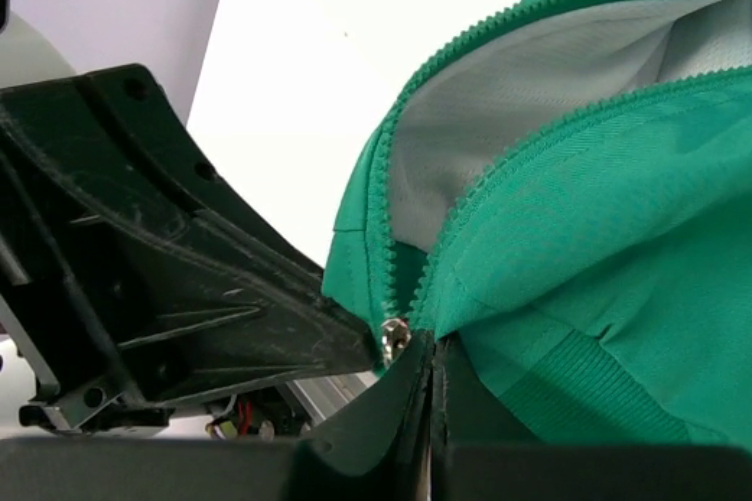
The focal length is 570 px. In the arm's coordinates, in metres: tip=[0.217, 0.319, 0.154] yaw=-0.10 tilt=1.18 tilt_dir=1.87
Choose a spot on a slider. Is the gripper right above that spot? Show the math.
Slider: at (391, 340)
Spot straight below the gripper: (658, 350)
Offset right in the image ≈ -0.008 m
Offset up in the image ≈ 0.001 m
Image right, in the arm's axes = (cos(yaw), sin(yaw)) = (cos(-0.10), sin(-0.10)) = (0.995, -0.100)
Image up, in the arm's axes = (-sin(yaw), cos(yaw)) = (0.100, 0.995)
Move = offset right × image right + offset up × image up = -0.008 × (0.995, -0.100) + 0.001 × (0.100, 0.995) = (-0.008, 0.002) m
Target = tip + move = (0.217, 0.319) + (-0.008, 0.002) = (0.209, 0.321) m
Distance to move = √((-0.008)² + 0.002²) = 0.008 m
Lined up (within 0.02 m)? 0.008 < 0.02, so yes
